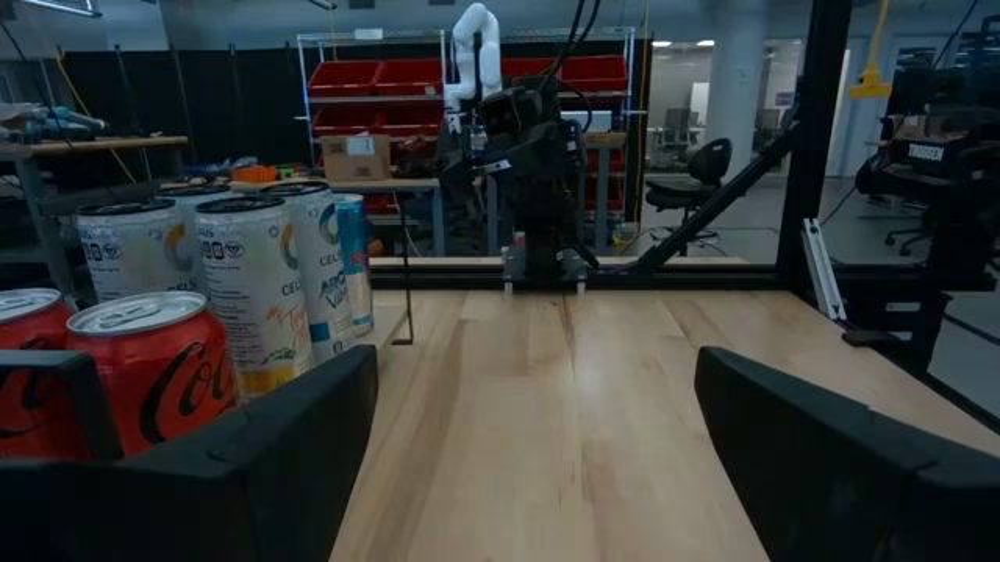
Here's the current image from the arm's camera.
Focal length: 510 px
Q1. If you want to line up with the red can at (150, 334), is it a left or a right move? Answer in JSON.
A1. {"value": "left"}

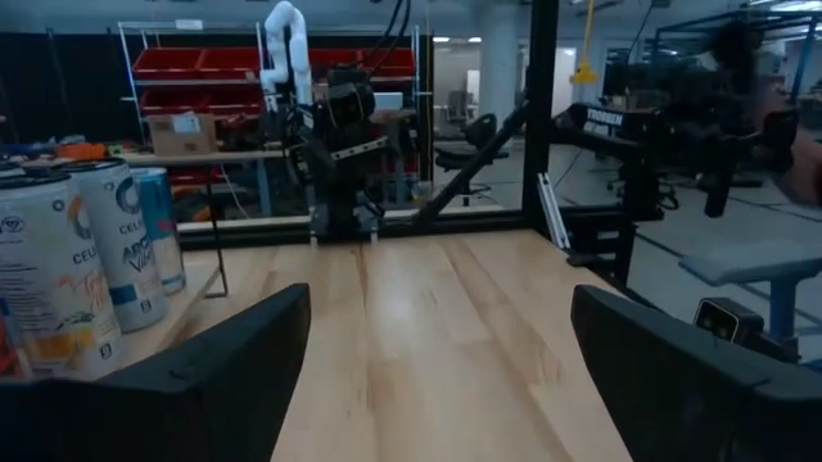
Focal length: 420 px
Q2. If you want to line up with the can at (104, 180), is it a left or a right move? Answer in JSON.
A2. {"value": "left"}

